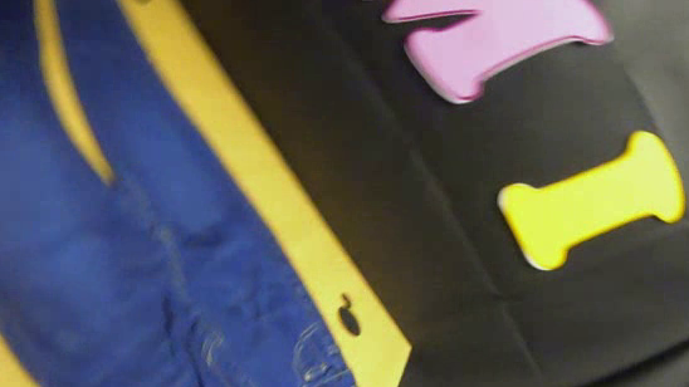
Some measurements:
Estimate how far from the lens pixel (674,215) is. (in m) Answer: 0.508 m
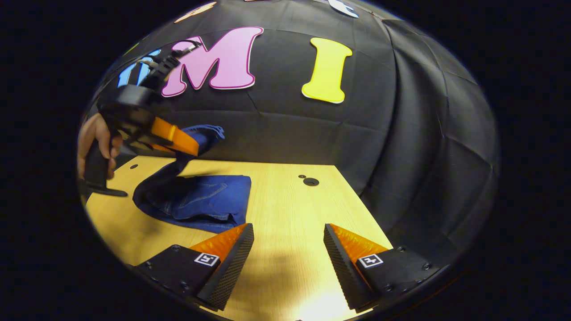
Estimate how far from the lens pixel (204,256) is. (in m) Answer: 0.062 m
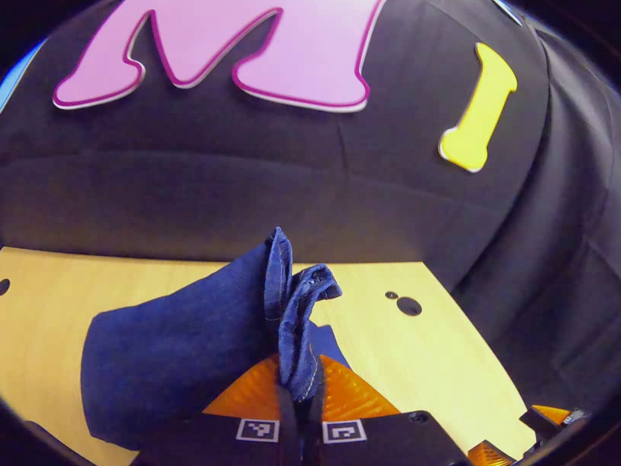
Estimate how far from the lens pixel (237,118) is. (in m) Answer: 0.221 m
